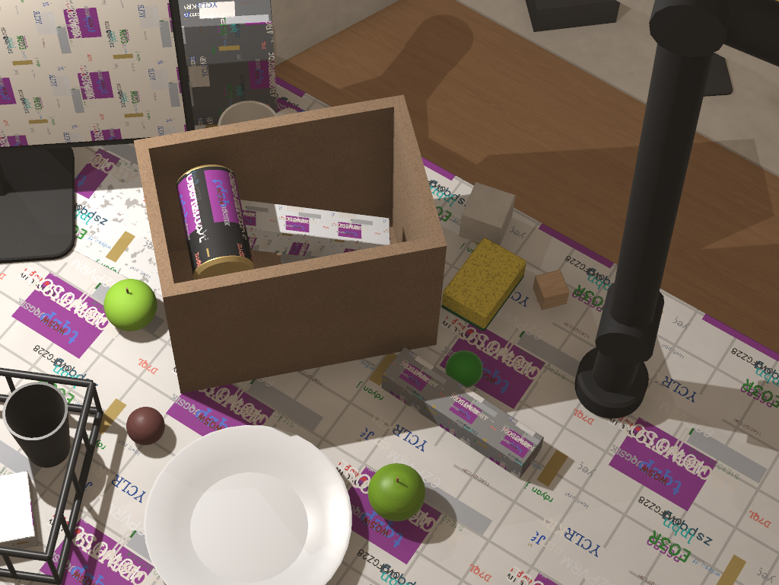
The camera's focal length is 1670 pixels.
Query: Jaw opening for the ball at (x=465, y=368)?
Result: 0.04 metres
Query: Kindly provide the distance between the cup at (x=38, y=420) and the box at (x=311, y=230).
Result: 0.37 metres
